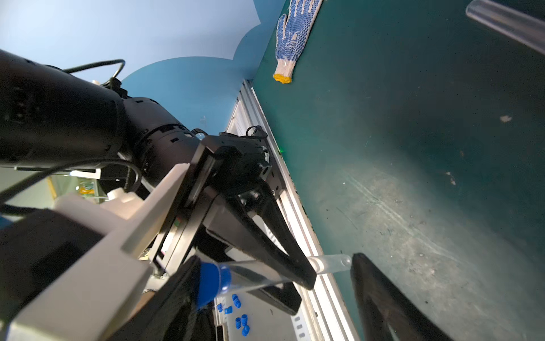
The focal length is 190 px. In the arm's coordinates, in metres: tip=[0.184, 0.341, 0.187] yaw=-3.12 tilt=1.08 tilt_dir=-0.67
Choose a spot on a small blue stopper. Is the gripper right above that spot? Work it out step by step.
Small blue stopper: pixel (213, 280)
Spot straight below the gripper: (418, 227)
Gap right in the picture ~ -0.014 m
Gap up in the picture ~ -0.005 m
Picture right, in the arm's axes = (cos(yaw), sin(yaw)) = (cos(-3.12), sin(-3.12)) = (-1.000, -0.022)
Picture up, in the arm's axes = (-sin(yaw), cos(yaw)) = (0.022, -1.000)
Move = gap right * picture right + gap up * picture up = -0.014 * (-1.000, -0.022) + (-0.005) * (0.022, -1.000) = (0.014, 0.005) m
Goal = tip + move = (0.184, 0.341) + (0.014, 0.005) = (0.198, 0.346) m
Distance to move = sqrt(0.014**2 + 0.005**2) = 0.015 m
Lined up (within 0.02 m)? 0.015 < 0.02, so yes
